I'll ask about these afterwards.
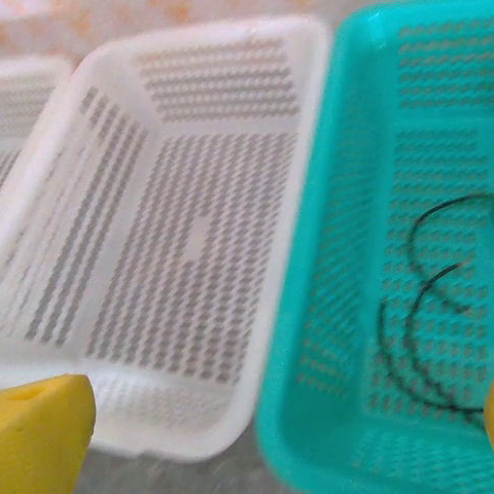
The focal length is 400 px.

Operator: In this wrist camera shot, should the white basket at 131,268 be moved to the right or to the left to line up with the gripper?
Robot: right
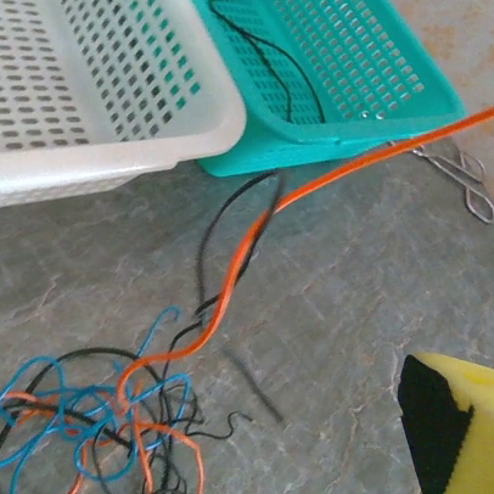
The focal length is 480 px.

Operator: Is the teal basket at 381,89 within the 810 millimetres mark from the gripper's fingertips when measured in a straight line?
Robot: yes
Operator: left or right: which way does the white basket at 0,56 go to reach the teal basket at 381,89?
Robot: right
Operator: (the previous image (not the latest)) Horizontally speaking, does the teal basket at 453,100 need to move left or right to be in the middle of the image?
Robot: left
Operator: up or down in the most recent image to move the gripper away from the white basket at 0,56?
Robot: down
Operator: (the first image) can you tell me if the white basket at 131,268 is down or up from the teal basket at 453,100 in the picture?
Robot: down
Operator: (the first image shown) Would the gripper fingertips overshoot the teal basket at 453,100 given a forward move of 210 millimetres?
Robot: no
